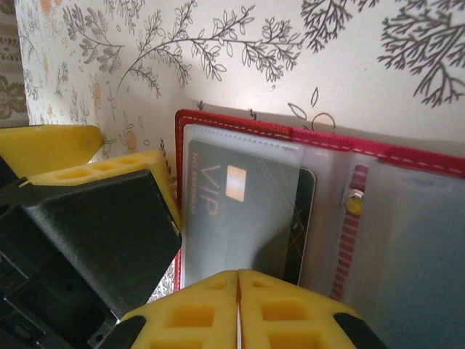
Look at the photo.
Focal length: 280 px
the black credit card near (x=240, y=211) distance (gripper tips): 2 cm
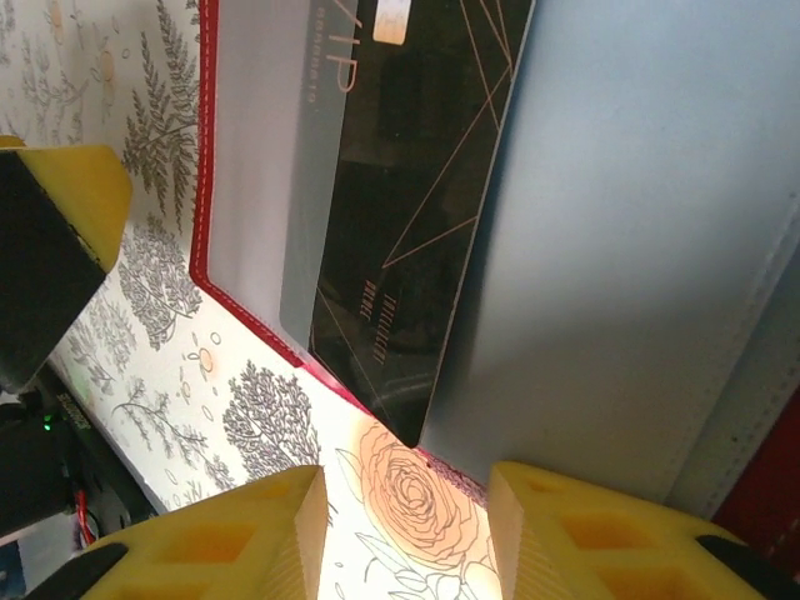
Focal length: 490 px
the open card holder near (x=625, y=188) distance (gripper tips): 6 cm
